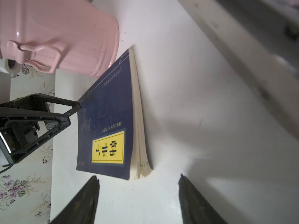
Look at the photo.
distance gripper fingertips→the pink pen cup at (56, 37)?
The fingertips are 15.8 centimetres from the pink pen cup at (56, 37).
